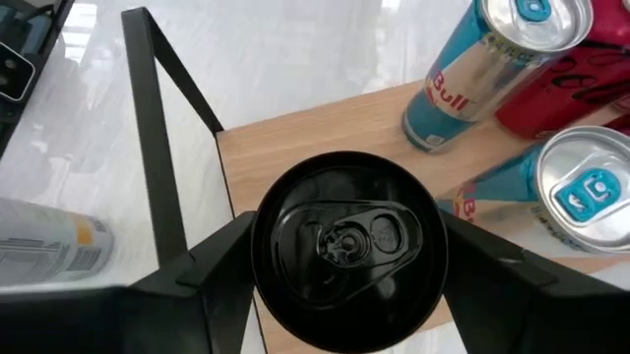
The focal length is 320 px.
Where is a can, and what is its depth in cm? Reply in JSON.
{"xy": [55, 241], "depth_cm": 21.2}
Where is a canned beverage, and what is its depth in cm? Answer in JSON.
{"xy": [513, 33], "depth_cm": 15.0}
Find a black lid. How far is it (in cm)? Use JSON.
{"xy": [348, 237], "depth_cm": 9.1}
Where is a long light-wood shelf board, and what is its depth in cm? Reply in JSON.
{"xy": [355, 123], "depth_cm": 27.2}
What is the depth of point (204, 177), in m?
0.307
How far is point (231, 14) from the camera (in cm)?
36.2
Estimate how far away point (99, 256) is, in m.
0.269
